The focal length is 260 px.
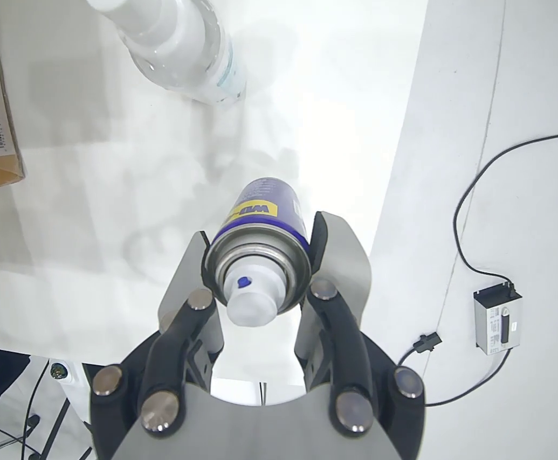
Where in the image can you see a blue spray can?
(267,211)

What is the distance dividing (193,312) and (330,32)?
0.636ft

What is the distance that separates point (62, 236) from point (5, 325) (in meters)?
0.157

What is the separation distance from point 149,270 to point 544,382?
62.67 inches

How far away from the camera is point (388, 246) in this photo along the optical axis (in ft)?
2.696

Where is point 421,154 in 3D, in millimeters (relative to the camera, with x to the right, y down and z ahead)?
(399, -206, 728)

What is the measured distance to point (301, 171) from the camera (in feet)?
0.681

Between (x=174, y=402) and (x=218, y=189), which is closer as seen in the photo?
(x=174, y=402)

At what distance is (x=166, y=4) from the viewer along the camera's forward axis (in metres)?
0.073

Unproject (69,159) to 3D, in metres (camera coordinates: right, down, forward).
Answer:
(-0.175, -0.057, 0.203)

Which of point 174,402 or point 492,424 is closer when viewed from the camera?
point 174,402

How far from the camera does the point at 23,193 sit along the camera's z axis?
0.214 m

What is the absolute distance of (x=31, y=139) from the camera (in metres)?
0.196

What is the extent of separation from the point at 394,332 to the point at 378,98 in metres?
0.934

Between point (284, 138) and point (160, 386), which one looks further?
point (284, 138)

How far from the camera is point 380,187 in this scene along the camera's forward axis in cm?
21.3

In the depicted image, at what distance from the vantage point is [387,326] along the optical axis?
92.3 centimetres

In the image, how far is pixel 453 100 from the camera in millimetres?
678
